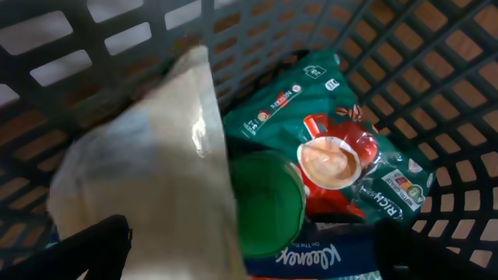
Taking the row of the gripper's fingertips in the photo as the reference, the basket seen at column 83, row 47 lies above it.
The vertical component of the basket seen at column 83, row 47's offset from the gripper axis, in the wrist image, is 59 mm up.
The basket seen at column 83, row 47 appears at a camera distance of 120 mm.
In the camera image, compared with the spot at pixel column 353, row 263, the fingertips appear higher.
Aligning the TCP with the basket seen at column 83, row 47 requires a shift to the left.
